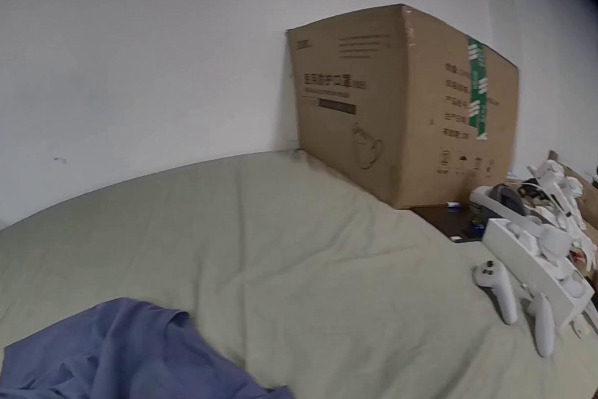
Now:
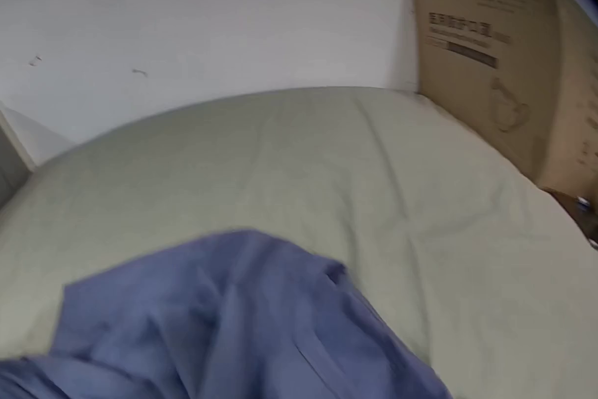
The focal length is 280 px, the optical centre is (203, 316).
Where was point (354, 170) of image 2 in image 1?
[212, 238]
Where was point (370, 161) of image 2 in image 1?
[228, 228]
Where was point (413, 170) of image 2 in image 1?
[263, 227]
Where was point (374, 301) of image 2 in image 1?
[207, 333]
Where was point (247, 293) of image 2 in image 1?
[118, 340]
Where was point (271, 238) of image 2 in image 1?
[137, 302]
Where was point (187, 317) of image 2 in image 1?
[87, 362]
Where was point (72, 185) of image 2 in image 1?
[4, 265]
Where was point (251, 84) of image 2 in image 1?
[152, 165]
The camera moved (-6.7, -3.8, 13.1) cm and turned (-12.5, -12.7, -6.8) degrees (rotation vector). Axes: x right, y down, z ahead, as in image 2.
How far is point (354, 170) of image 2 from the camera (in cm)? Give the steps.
Same point in image 1: (212, 238)
Lens distortion: too large to triangulate
Estimated depth ≈ 33.3 cm
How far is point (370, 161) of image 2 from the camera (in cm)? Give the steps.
Same point in image 1: (228, 228)
Lens distortion: too large to triangulate
Estimated depth ≈ 33.9 cm
